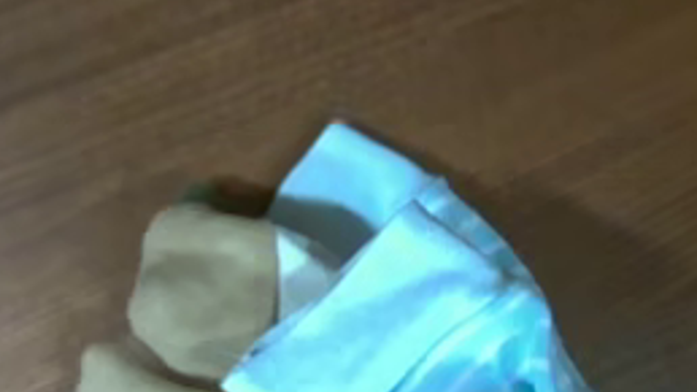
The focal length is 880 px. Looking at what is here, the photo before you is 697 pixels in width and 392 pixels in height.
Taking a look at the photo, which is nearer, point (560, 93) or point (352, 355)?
point (352, 355)

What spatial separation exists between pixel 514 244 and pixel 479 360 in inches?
2.54

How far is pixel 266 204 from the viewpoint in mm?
267

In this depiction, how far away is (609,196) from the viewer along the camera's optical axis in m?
0.266

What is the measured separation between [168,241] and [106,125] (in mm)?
53

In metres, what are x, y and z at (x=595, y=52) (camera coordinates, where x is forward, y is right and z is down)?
(0.273, 0.078, -0.045)

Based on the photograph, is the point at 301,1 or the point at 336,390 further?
the point at 301,1

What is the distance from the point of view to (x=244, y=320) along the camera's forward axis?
227 mm

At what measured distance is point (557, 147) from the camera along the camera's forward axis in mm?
269

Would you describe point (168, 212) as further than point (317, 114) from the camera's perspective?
No

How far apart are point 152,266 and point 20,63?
0.084m

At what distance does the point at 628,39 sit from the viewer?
0.273 meters

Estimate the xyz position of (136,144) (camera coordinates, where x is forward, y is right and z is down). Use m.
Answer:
(0.270, -0.063, -0.015)

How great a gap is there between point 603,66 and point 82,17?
16.0 centimetres

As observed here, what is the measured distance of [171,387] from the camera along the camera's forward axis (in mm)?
231

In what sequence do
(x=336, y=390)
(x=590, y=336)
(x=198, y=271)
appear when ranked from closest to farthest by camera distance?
(x=336, y=390) → (x=198, y=271) → (x=590, y=336)

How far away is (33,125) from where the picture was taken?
0.271 metres

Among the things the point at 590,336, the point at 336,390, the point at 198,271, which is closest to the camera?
the point at 336,390

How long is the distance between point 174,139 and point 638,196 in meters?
0.143

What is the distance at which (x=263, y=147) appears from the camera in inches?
10.61

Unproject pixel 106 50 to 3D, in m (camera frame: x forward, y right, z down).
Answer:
(0.275, -0.072, -0.043)

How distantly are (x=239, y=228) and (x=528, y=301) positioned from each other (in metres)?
0.079

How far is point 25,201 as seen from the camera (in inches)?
10.55
